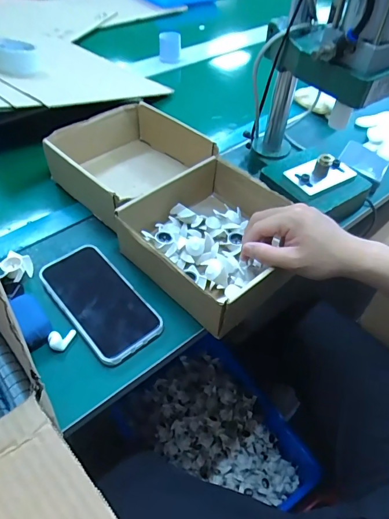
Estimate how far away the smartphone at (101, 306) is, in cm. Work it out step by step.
Edges: (65, 255), (138, 350)
Real span parallel to the image plane: about 14.6 cm
Apparent span = sqrt((138 - 65)^2 + (350 - 255)^2) = 120 px
Focal length: about 380 px
Distance from the camera = focal length * real span / apparent span = 380 * 14.6 / 120 = 46.2 cm
